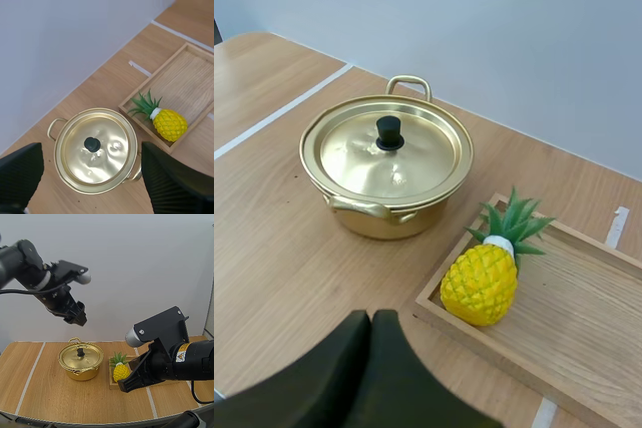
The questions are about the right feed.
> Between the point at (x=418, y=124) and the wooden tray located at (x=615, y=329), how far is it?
27.4 cm
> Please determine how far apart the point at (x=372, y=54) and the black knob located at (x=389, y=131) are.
28.4 cm
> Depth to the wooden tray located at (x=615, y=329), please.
34.4 cm
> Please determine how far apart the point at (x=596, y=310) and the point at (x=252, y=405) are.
35.3 cm
